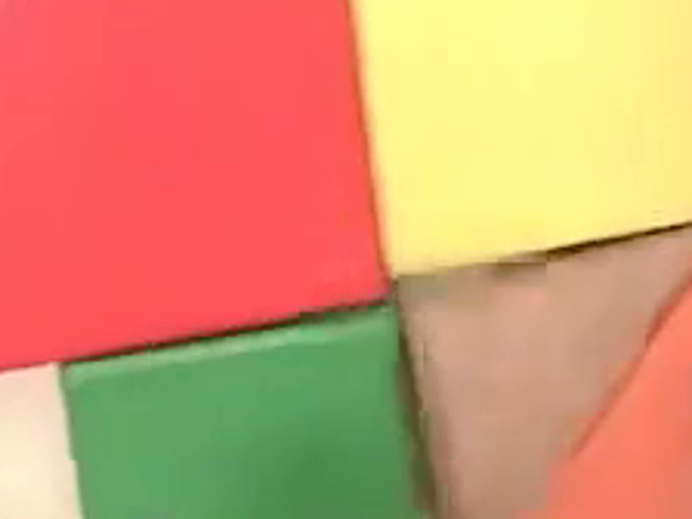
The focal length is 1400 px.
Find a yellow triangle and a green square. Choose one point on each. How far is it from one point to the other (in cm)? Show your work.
Yellow triangle: pixel (603, 54), depth ≈ 15.4 cm
Green square: pixel (254, 446), depth ≈ 16.1 cm
Offset in the image plane ≈ 5.8 cm
Depth offset = 16.1 − 15.4 = 0.7 cm
Distance = √(offset in the image plane² + depth offset²) = √(5.8² + 0.7²) = 5.8 cm
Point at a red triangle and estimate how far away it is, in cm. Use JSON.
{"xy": [122, 168], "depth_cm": 15.0}
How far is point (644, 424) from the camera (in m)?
0.168
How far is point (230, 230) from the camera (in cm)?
15.3
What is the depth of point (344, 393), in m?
0.161
